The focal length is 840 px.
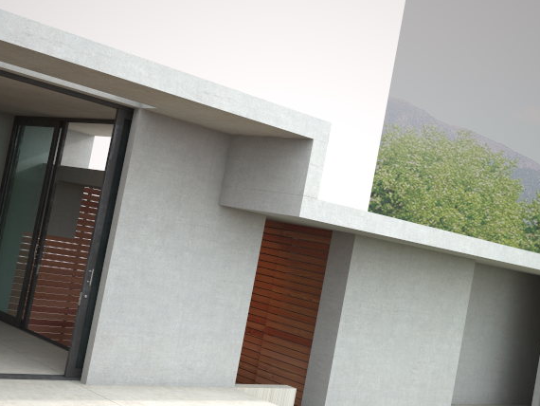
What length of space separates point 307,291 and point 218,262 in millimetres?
2996

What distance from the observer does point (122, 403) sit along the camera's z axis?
9.10 meters

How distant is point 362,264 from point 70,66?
6.37 m

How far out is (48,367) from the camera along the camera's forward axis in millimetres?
10157

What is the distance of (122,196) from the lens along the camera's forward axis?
386 inches

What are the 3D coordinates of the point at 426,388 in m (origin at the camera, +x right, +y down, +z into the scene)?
(2.66, 3.14, 14.24)

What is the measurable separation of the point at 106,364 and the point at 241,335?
2.07m

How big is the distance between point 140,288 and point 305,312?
4045 mm

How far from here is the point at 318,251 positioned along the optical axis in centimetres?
1346

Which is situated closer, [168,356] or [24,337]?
[168,356]

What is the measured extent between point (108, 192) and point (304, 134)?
2.41 meters

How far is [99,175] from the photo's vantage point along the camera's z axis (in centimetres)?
1295

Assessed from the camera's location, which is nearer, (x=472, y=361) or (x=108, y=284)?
(x=108, y=284)

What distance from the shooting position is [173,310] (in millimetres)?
10456

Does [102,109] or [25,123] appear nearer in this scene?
[102,109]

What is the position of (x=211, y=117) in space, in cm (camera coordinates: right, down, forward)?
(-66, -97, 947)

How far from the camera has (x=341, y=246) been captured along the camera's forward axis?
12.8 meters

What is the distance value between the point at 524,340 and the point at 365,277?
7.89m

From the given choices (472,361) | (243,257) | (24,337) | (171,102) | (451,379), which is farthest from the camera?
(472,361)

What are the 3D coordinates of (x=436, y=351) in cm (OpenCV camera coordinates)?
(284, 253, 1432)

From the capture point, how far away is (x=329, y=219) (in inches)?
394

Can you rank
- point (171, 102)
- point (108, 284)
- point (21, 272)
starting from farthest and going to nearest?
point (21, 272)
point (108, 284)
point (171, 102)

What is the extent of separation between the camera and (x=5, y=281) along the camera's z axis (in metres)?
13.2
